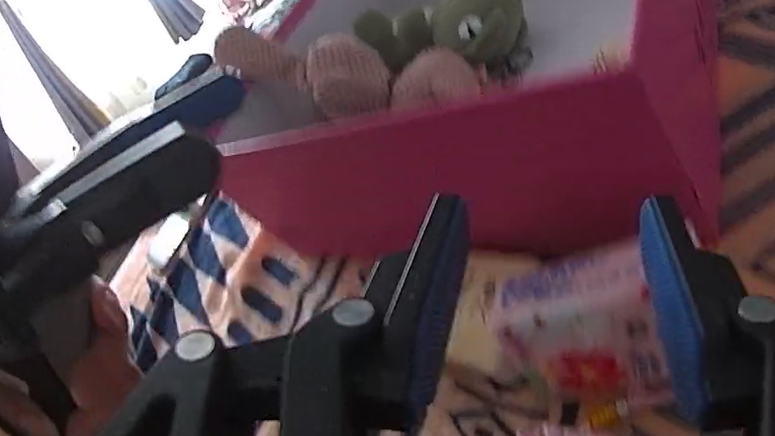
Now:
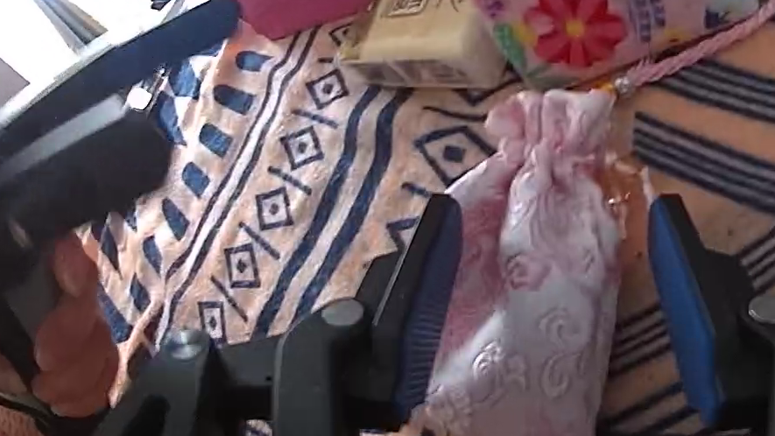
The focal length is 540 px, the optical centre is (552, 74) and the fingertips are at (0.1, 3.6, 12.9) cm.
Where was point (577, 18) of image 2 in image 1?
[590, 369]
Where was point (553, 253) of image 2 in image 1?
out of view
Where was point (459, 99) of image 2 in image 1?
[486, 384]
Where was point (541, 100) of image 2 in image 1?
out of view
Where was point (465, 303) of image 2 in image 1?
out of view
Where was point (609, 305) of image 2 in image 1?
out of view
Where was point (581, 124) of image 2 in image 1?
out of view
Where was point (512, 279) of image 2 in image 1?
out of view
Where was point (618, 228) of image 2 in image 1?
out of view
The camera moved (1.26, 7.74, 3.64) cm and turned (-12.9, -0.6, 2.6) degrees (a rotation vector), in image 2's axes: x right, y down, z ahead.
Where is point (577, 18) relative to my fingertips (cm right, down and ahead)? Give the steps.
In image 1: (590, 369)
Lens distortion: too large to triangulate
Estimated depth ≈ 14.8 cm
Right of the camera = (x − centre x) × depth / focal length = (577 − 552) × 14.8 / 540 = 0.7 cm
Down from the camera = (y − centre y) × depth / focal length = (18 − 74) × 14.8 / 540 = -1.5 cm
From the fingertips = (right, down, depth) − fingertips = (0.7, -1.5, 14.8) − (0.1, 3.6, 12.9) = (0.6, -5.1, 1.9) cm
Would closing now pinch that exact spot? no
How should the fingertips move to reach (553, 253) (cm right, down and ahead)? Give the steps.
In image 1: out of view, so can't triangulate
Estimated depth ≈ 11.3 cm
Right of the camera ≈ 0.0 cm
Down from the camera ≈ 3.9 cm
From the fingertips = (right, down, depth) − fingertips = (0.0, 3.9, 11.3) − (0.1, 3.6, 12.9) = (-0.1, 0.3, -1.6) cm
Would closing now pinch that exact spot? yes
